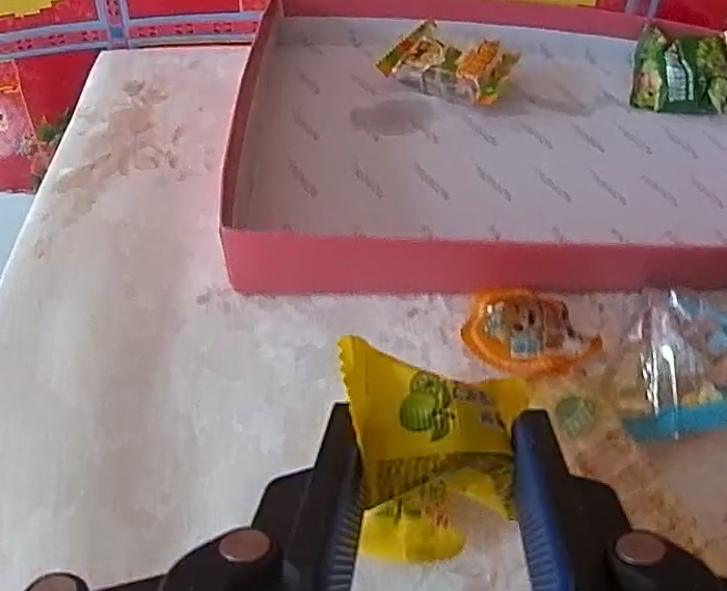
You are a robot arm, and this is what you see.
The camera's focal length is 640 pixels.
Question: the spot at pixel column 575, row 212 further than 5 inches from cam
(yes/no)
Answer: yes

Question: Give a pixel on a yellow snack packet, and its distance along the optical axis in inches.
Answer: column 430, row 434, 4.3 inches

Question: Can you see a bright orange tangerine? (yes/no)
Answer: no

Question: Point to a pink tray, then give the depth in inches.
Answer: column 544, row 270, 8.4 inches

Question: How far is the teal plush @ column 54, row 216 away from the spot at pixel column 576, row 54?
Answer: I don't see any teal plush in this image.

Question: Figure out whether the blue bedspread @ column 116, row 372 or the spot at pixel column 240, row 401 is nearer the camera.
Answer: This photo doesn't show any blue bedspread.

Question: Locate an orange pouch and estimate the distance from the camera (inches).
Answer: column 521, row 326, 7.8 inches

